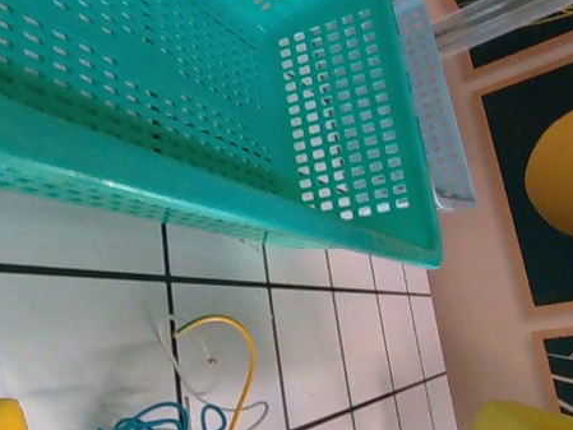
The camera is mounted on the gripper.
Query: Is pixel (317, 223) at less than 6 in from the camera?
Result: no
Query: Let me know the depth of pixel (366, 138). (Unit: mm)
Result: I'd estimate 393 mm.
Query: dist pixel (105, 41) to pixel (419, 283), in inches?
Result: Roughly 19.7 in in a straight line.
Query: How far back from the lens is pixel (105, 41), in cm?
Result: I'd say 27.2 cm.
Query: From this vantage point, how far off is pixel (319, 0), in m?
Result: Approximately 0.422 m.
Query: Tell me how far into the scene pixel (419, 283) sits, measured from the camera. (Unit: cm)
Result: The depth is 65.5 cm.
